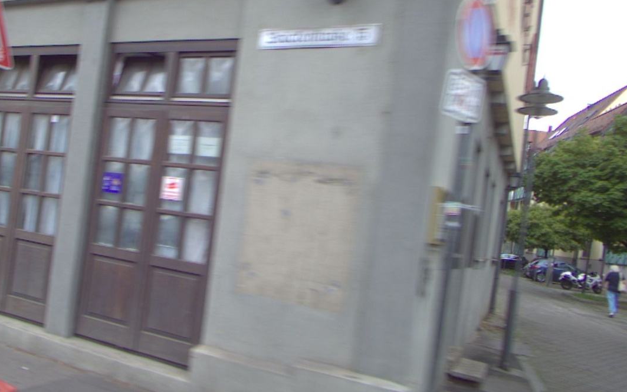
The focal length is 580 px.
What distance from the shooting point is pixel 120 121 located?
16.6ft

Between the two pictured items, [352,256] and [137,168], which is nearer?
[352,256]

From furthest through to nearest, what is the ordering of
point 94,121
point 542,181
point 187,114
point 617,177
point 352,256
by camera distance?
1. point 542,181
2. point 617,177
3. point 94,121
4. point 187,114
5. point 352,256

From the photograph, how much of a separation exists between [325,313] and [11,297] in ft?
10.6

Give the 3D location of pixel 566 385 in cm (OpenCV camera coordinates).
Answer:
(311, 229, 780)

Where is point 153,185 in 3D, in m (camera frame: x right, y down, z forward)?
(-1.36, -0.09, 4.80)

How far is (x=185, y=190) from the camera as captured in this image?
467 cm

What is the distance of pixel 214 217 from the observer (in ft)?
15.0

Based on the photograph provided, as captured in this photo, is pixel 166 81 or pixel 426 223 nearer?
pixel 426 223

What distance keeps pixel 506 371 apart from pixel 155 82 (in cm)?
568

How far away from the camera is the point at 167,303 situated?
4654 mm

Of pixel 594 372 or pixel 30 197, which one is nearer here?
pixel 30 197

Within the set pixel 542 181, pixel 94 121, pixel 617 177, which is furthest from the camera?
pixel 542 181

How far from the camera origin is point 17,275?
524 centimetres

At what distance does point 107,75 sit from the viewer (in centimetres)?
510

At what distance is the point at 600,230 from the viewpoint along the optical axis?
27015mm

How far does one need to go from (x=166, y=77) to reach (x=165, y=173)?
78 cm

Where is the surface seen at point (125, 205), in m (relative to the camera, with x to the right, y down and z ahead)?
(-1.63, 0.08, 4.87)

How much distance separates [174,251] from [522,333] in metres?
8.92

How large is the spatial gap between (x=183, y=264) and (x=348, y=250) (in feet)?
4.53

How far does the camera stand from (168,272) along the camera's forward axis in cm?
465

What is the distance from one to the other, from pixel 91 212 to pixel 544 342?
365 inches

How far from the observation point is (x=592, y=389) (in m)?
7.92
